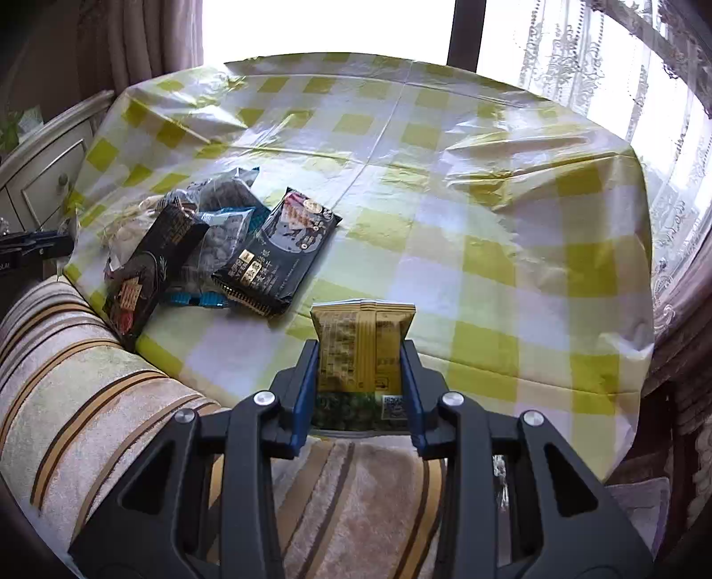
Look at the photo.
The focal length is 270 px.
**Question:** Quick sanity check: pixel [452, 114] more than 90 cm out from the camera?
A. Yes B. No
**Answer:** B

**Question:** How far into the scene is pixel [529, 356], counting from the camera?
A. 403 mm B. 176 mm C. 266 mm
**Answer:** B

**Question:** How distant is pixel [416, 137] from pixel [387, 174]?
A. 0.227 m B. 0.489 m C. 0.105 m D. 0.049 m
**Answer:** C

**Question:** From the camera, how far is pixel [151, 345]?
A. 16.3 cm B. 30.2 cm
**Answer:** A

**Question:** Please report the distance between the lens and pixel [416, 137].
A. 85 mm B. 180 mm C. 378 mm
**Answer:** C

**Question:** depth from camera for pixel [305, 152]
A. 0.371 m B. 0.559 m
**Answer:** A

